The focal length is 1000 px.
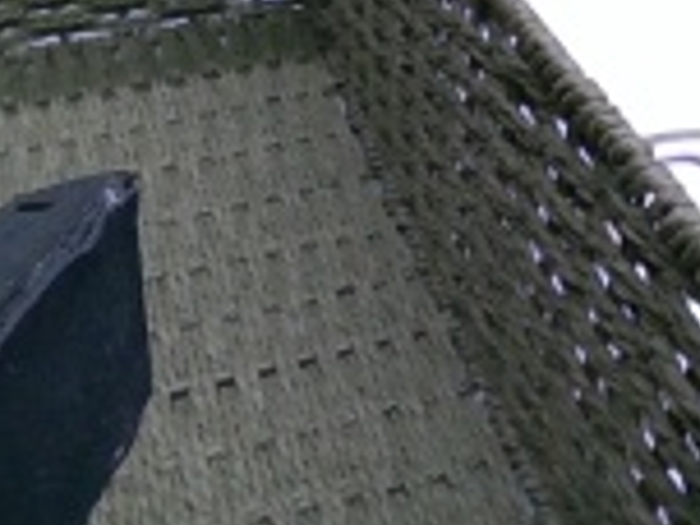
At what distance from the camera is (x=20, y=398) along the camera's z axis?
0.264ft

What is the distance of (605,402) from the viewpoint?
0.203 m

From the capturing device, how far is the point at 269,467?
10.43 inches

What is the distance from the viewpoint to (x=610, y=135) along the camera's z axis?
182 mm

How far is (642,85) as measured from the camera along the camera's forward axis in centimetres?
39.5

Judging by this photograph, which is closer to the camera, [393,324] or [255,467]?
[255,467]

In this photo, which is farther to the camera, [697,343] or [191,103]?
[191,103]

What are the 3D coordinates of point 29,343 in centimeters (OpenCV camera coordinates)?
(-2.5, 0.6, 8.2)

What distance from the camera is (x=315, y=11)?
1.293 ft

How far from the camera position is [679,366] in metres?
0.172

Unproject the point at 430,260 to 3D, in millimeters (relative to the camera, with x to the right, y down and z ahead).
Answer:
(26, -1, 307)

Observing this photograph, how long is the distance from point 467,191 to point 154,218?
0.391 ft

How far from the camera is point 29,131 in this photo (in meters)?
0.369

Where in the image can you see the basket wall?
[628, 352]

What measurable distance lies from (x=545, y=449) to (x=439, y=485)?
32 millimetres

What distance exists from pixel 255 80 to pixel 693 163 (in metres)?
0.168

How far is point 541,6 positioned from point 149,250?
0.715 feet

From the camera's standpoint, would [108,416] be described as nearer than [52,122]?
Yes
